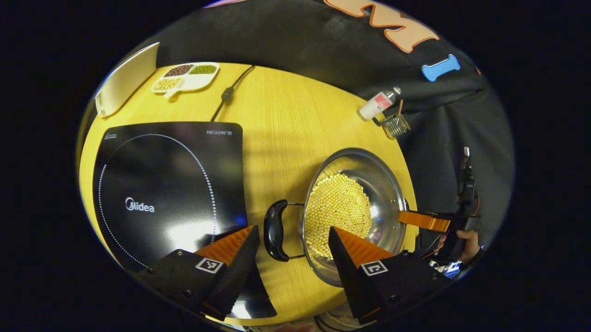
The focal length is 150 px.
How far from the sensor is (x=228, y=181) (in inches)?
5.98

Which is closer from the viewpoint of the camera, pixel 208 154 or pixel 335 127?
pixel 208 154

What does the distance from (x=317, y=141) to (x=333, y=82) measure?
32.3cm

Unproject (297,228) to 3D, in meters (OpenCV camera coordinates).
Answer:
(0.002, 0.106, 0.214)

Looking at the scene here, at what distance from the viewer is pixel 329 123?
0.349 meters

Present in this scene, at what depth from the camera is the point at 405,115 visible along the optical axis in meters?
0.602

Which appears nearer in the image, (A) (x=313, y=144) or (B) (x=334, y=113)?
(A) (x=313, y=144)

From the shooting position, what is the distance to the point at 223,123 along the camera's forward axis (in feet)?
0.570

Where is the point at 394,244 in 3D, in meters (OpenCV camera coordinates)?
(0.218, 0.188, 0.232)

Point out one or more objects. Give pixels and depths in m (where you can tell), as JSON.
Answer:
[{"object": "pot", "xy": [385, 184], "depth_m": 0.283}, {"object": "cooktop", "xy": [168, 184]}, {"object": "table", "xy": [281, 120], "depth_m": 0.283}]

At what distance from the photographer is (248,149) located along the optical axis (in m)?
0.229

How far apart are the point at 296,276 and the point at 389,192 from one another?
0.896 feet

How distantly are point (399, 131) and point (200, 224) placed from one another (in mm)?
655

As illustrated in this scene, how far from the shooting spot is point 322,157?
0.294m

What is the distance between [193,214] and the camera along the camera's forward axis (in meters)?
0.121

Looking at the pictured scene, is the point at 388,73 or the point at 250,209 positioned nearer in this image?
the point at 250,209

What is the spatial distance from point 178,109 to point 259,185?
0.744 ft

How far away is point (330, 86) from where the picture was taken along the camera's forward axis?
0.442m
